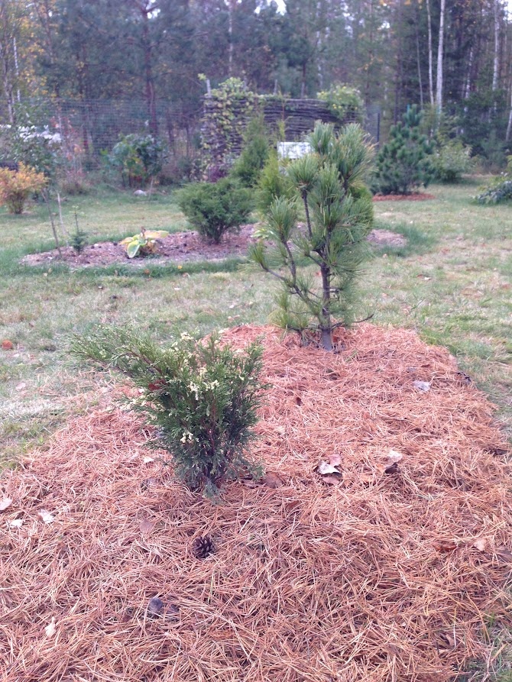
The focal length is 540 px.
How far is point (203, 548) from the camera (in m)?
1.979
